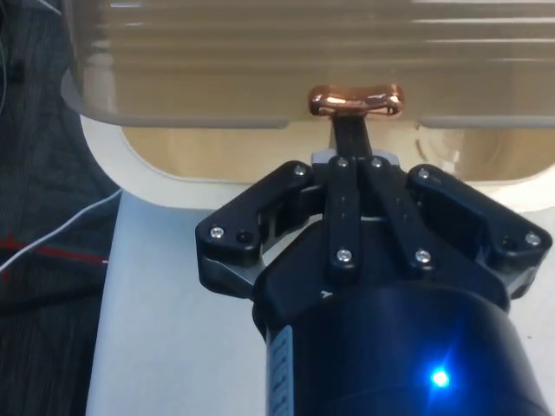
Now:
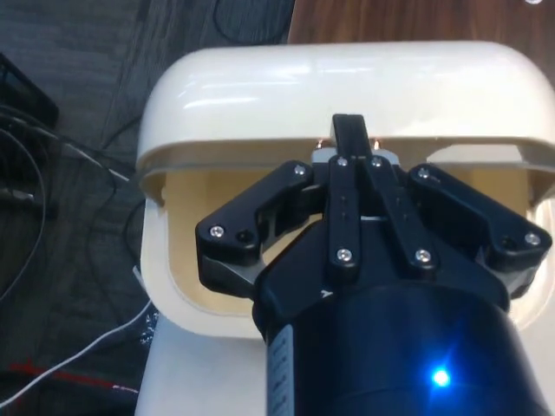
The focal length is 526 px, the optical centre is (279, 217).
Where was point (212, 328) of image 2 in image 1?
[175, 203]
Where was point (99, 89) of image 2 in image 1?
out of view
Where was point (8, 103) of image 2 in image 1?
out of view
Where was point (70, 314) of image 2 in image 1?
[49, 186]
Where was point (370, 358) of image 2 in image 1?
on the gripper
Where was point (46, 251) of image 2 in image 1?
[16, 119]
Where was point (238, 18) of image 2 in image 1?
out of view
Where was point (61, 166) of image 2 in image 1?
[22, 21]
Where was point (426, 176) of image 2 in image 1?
on the gripper
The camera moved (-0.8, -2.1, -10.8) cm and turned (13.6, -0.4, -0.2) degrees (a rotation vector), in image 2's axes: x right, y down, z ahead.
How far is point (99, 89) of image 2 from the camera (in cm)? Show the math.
Same point in image 1: out of view, so can't triangulate
Depth by eye: about 155.6 cm
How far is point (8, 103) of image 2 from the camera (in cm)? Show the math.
Same point in image 1: out of view, so can't triangulate
Depth by eye: about 135.7 cm
